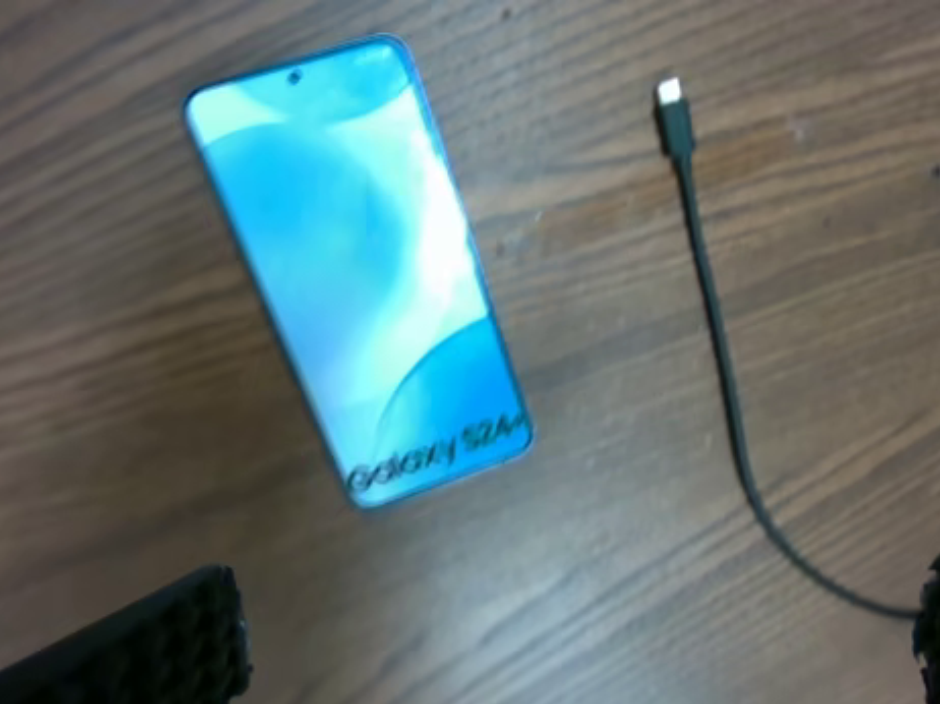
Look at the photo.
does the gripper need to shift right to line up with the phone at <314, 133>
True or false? False.
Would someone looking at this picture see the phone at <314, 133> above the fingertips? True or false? True.
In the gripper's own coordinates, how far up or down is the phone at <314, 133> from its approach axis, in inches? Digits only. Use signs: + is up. 1.8
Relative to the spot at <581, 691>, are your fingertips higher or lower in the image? Higher.
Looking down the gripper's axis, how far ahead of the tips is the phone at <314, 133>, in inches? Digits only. 6.3
